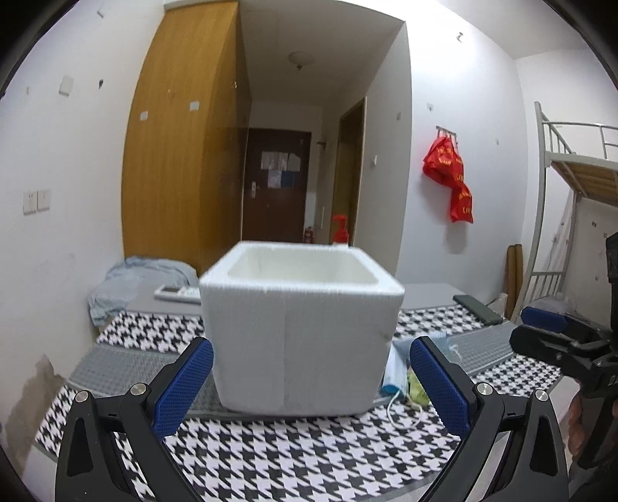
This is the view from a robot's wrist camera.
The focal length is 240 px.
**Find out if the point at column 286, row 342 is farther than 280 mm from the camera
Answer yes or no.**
no

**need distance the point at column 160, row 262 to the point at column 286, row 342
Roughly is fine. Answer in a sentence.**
The estimated distance from the point at column 286, row 342 to the point at column 160, row 262 is 1389 mm.

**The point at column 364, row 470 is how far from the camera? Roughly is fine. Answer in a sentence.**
The range from the camera to the point at column 364, row 470 is 166 mm.

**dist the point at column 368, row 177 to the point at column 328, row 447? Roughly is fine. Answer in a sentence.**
Taking depth into account, the point at column 368, row 177 and the point at column 328, row 447 are 2050 mm apart.

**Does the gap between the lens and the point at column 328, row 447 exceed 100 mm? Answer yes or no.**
yes

